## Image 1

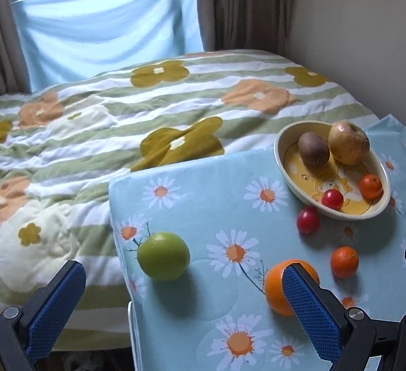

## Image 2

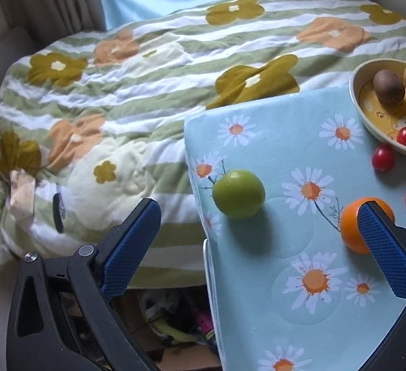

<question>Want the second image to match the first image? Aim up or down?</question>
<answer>up</answer>
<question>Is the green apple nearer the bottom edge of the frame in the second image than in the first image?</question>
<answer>no</answer>
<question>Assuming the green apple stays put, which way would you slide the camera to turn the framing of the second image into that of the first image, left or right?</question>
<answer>right</answer>
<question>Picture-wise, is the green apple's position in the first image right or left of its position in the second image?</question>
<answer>left</answer>
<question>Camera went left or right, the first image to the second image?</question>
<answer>left</answer>
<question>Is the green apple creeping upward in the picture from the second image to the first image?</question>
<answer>no</answer>
